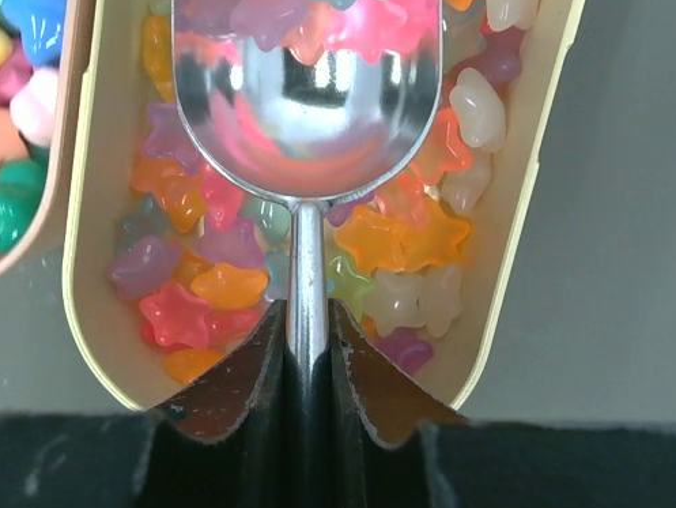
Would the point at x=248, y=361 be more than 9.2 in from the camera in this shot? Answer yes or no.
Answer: No
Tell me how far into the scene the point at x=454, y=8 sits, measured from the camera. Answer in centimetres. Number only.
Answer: 13.2
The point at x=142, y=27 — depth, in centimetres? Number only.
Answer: 13.0
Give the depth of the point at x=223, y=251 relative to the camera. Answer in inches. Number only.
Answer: 5.9
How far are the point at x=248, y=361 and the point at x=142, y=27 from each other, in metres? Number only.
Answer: 0.089
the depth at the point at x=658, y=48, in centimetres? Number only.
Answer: 15.0
